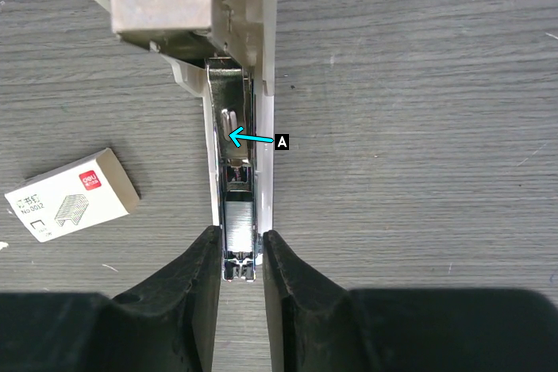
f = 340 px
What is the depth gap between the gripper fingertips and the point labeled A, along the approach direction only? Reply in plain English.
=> The point labeled A is 1.0 cm ahead.
